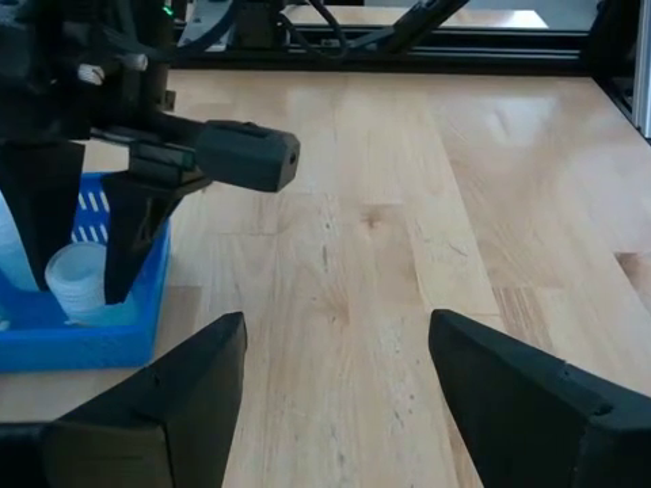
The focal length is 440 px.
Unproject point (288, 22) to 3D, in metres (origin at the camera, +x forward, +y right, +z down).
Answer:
(0.448, -0.039, -0.227)

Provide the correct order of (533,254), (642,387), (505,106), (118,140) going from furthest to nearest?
(505,106) → (533,254) → (642,387) → (118,140)

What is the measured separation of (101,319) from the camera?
210 millimetres

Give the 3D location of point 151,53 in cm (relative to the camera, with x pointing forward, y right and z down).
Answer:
(16.8, -6.8, -7.5)

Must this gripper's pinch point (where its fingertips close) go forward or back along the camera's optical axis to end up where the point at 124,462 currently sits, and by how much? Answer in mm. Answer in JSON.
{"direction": "back", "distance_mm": 64}

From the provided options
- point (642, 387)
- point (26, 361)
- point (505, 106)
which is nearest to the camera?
point (26, 361)

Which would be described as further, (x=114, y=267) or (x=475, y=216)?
(x=475, y=216)

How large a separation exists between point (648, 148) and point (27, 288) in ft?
1.625

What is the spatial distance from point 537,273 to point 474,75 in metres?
0.261

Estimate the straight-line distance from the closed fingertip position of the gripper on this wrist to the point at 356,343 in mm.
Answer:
150

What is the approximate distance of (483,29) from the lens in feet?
1.632

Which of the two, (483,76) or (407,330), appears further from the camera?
(483,76)

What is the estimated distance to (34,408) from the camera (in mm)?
217

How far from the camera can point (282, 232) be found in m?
0.308

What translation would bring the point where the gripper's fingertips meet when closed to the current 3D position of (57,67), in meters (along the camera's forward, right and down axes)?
(0.016, -0.084, -0.073)

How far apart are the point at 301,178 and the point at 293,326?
134mm

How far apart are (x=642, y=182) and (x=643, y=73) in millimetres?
123

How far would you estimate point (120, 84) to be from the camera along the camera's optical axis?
15.9cm

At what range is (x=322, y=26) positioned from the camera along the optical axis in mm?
486

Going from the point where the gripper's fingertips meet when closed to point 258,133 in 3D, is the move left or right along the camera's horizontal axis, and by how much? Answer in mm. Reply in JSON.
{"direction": "left", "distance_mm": 28}

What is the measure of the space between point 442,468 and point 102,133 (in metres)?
0.215

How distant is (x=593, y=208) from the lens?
0.340 m

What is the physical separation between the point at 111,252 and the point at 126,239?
0.037 ft

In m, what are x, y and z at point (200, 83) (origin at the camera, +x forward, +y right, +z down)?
(0.437, -0.127, -0.162)

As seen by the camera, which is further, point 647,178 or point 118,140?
point 647,178

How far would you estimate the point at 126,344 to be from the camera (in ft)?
0.661

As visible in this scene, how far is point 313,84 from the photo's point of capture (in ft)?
1.456
